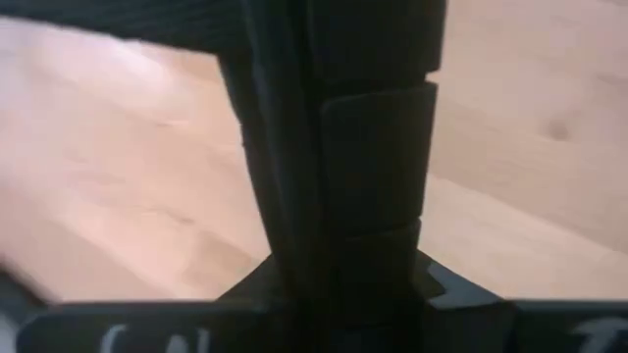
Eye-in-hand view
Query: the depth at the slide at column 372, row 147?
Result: 5.4 cm
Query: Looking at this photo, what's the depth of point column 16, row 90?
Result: 27.7 cm
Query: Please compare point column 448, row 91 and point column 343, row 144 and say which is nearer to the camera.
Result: Point column 343, row 144
